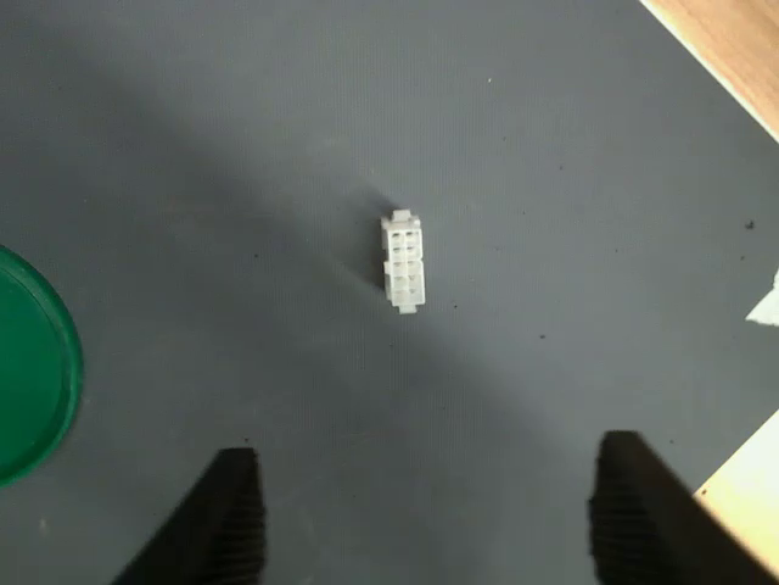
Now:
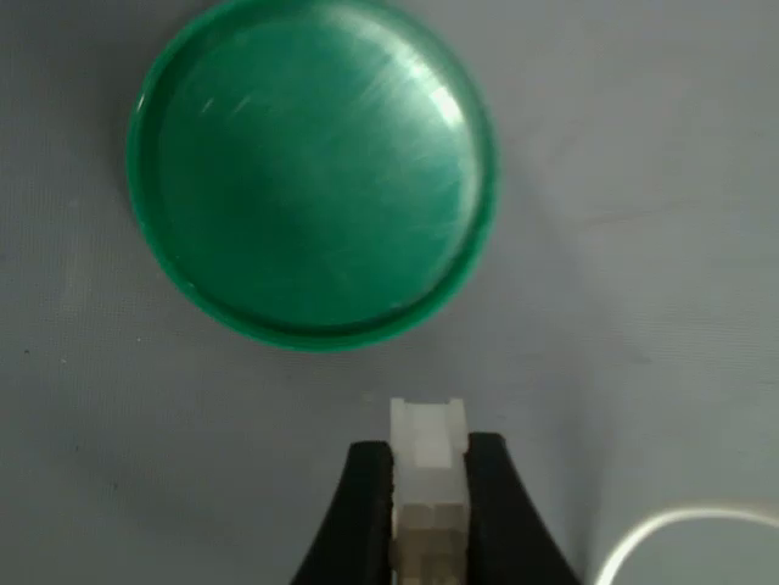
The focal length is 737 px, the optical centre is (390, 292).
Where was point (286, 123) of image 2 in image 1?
out of view
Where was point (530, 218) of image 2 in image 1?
[122, 361]
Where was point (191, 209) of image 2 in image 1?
out of view
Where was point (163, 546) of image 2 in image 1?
out of view
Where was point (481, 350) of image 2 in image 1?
[125, 469]
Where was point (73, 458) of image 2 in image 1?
out of view
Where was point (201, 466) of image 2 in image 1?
out of view
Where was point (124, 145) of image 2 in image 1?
out of view
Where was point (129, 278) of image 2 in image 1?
out of view
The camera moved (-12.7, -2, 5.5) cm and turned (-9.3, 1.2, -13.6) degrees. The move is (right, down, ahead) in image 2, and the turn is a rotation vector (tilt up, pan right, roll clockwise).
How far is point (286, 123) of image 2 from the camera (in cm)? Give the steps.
In image 1: out of view, so can't triangulate
Estimated depth ≈ 17.5 cm
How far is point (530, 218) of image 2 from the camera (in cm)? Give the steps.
In image 1: (122, 361)
Lens distortion: small
Corrected for the turn = (122, 361) rotated by (9.3, -1.2, 13.6) degrees = (109, 175)
Disparity in x = 109 − 530 = -421 px
Pixels from centre = 109 − 390 = -281 px
Depth = (focal length × move right − pixels from centre × move ahead) / disparity = (737 × (-12.7) − (-281) × 5.5) / (-421) = (-9359.9 − (-1545.5)) / (-421) = -7814.4 / (-421) = 18.6 cm
